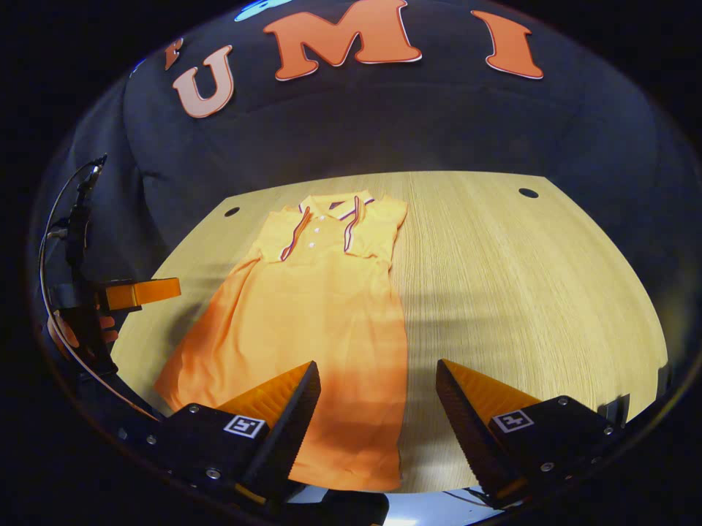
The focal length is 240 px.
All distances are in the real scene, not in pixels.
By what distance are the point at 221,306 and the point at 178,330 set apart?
0.11 metres

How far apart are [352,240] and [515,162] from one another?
560 millimetres

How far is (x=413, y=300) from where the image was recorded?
0.922ft

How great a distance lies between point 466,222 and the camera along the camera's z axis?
391 mm

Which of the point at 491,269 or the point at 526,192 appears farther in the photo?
the point at 526,192

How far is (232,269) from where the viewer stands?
37.2 cm

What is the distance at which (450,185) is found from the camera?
0.52 meters

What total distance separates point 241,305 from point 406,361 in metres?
0.24

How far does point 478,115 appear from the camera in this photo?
41.6 cm

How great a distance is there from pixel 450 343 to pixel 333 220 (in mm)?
332

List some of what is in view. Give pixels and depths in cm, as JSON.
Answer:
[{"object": "orange polo shirt", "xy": [310, 307], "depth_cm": 29.6}, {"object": "light wooden table", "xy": [522, 292], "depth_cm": 25.0}]

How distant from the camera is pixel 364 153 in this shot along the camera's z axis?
1.931 feet

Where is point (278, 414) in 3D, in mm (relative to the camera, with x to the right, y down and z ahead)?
(-34, 75, 81)

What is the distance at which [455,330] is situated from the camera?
23.6 cm

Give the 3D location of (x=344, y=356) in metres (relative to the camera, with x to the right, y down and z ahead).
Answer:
(-0.009, 0.112, 0.235)

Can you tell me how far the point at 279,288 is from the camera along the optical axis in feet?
1.08

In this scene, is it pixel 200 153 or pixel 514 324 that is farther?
pixel 200 153
